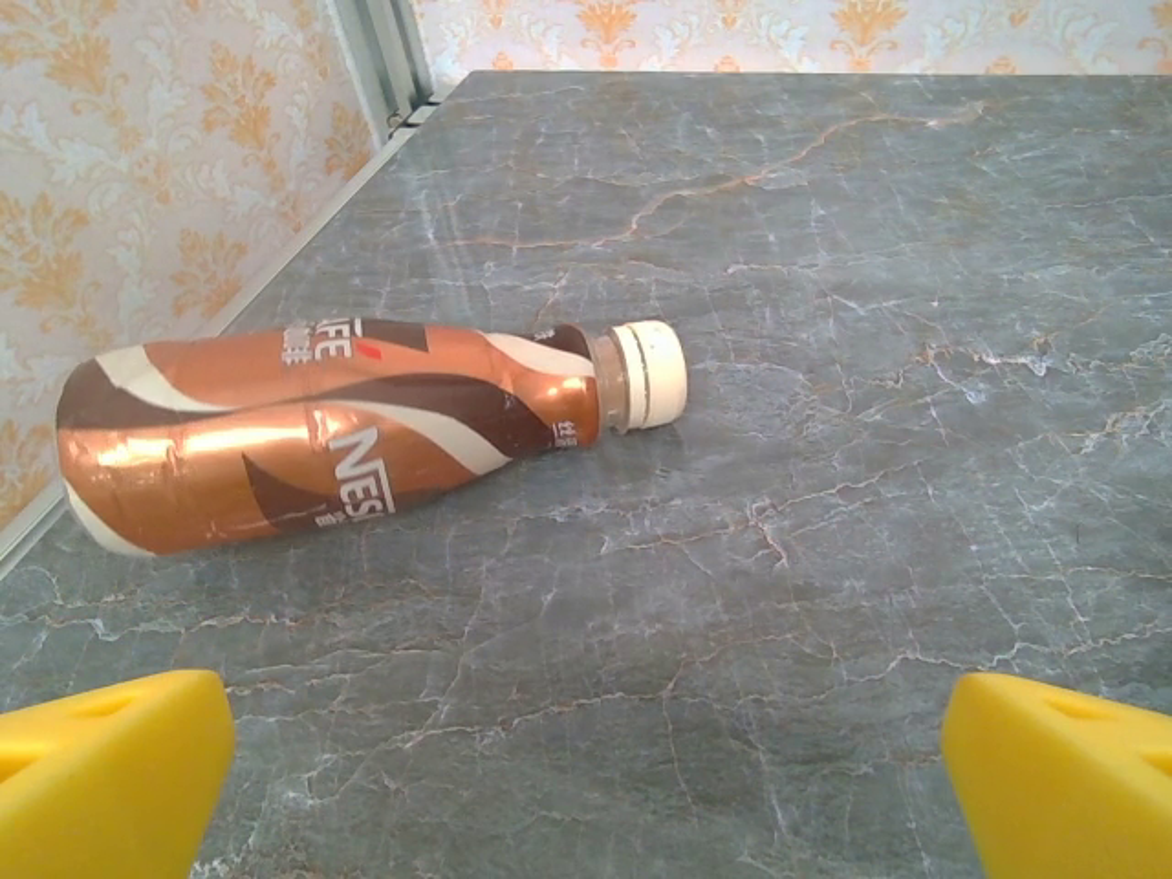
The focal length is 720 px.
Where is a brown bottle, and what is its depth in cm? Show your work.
Position in the image: (332, 422)
Edge pixels: (61, 465), (683, 361)
Span in the image = sqrt((683 - 61)^2 + (465 - 361)^2) = 631 px
Physical span: about 16.0 cm
Depth = focal length * physical span / span in the image = 720 * 16.0 / 631 = 18.3 cm
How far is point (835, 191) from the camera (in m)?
0.308
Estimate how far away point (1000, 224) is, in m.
0.279
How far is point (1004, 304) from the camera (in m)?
0.249
